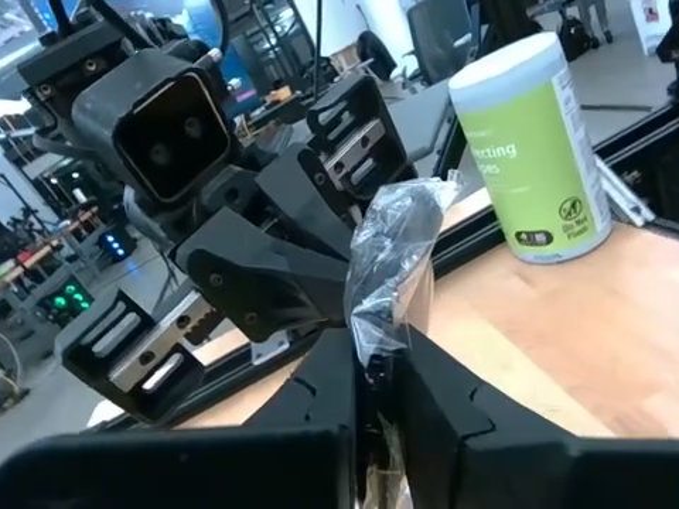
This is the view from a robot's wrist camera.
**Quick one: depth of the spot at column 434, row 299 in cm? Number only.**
53.9

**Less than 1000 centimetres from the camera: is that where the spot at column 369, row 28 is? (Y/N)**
Y

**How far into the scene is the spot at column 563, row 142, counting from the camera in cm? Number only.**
43.2

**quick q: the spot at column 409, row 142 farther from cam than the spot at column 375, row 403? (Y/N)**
Y

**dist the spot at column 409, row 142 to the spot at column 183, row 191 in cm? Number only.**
78.6

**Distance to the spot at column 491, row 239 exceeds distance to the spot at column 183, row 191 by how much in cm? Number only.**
37.4

